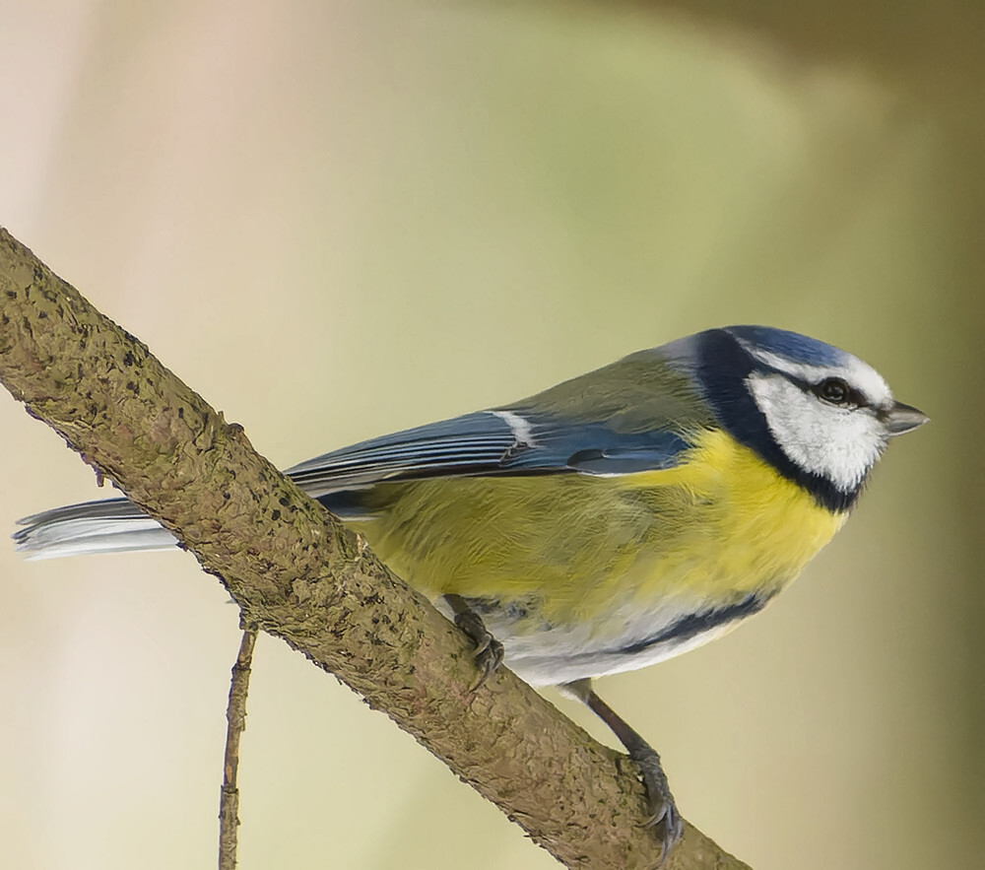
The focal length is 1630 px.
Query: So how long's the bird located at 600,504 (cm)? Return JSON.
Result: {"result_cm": 11.5}
